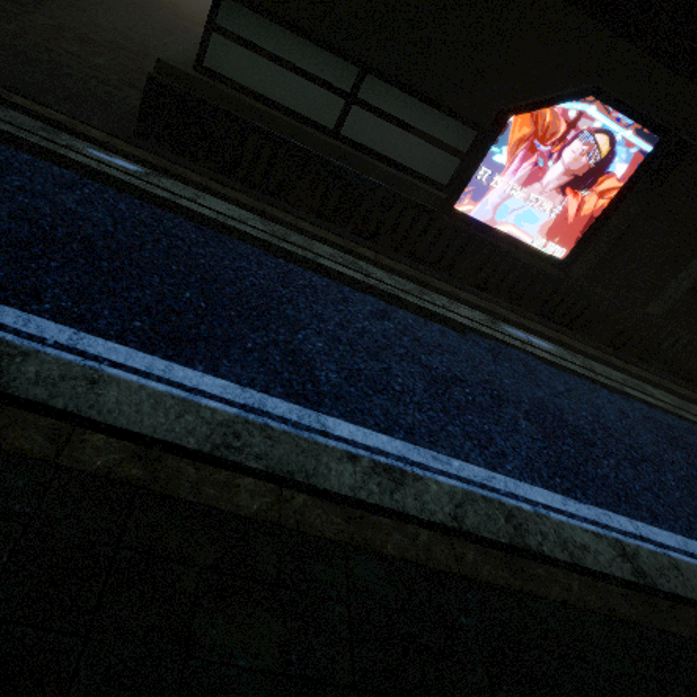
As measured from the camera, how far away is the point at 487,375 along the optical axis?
19.2ft

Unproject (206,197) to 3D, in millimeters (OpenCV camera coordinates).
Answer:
(-1787, -1881, 6165)

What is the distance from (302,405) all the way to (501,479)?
1.85 m

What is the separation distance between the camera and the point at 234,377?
372cm

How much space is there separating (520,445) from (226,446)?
3.03 metres

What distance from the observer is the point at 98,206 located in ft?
15.5

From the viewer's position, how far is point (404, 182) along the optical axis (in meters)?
7.13

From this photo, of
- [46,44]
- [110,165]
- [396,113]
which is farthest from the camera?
[46,44]

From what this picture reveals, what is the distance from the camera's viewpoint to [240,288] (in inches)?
189

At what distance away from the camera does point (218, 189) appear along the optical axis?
6460 millimetres

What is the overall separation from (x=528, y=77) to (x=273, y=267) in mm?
4068

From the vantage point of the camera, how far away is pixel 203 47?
20.4 feet

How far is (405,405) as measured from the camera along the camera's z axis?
4545mm

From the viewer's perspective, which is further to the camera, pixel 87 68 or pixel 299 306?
pixel 87 68

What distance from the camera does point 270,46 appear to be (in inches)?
251

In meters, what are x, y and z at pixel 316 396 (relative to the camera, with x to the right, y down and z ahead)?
(-0.27, 0.39, 4.02)

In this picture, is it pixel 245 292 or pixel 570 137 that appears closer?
pixel 245 292

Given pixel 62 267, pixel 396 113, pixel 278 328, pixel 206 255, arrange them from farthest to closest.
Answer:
pixel 396 113, pixel 206 255, pixel 278 328, pixel 62 267

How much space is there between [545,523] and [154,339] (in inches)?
134

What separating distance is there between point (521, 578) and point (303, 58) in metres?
6.31

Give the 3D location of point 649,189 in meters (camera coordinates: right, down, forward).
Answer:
(4.10, -2.19, 7.30)

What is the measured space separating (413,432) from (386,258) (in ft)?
12.2

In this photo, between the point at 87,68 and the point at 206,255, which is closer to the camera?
the point at 206,255
